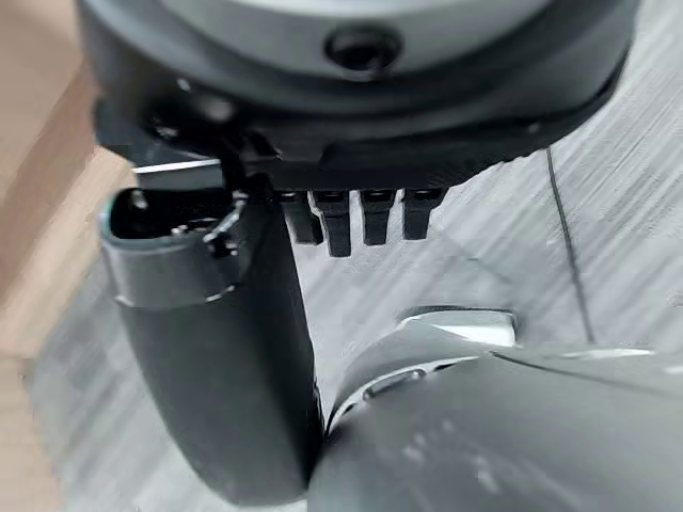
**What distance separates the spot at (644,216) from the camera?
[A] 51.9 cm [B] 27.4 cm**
[A] 51.9 cm

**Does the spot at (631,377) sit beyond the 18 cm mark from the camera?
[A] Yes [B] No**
[B] No

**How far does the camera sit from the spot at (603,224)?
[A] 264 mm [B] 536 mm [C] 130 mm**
[B] 536 mm

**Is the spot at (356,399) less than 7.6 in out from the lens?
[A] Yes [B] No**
[A] Yes

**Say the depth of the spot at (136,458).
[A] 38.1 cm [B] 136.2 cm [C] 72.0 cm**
[C] 72.0 cm

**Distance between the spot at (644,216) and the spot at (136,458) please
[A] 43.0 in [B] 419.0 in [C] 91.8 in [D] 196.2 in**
[A] 43.0 in

